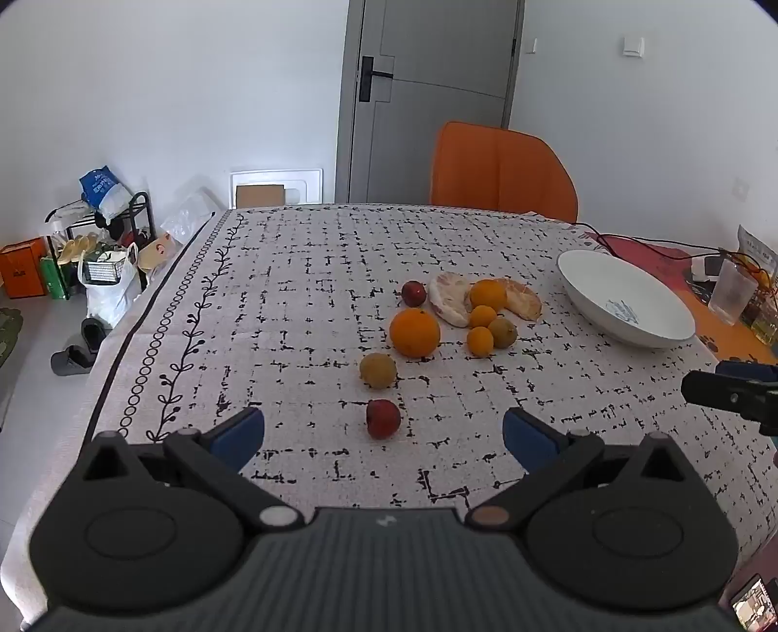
Estimate the distance from the camera to the small dark red fruit at (382, 411). Roughly is fine. Answer: Approx. 9 inches.
Tell me how wide the yellow-green round fruit at (377, 367) is. Roughly is fine. Answer: Approx. 1 inch.
Need the farther of the plate and the yellow-green round fruit at (377, 367) from the camera. Answer: The plate.
Quick check: how far is the plate at (617, 295) from the yellow-green round fruit at (377, 367)? Roughly is fine. Answer: Approx. 15 inches.
Check whether the large orange at (414, 330) measures more than 3.3 inches from side to side. True or false? Answer: False.
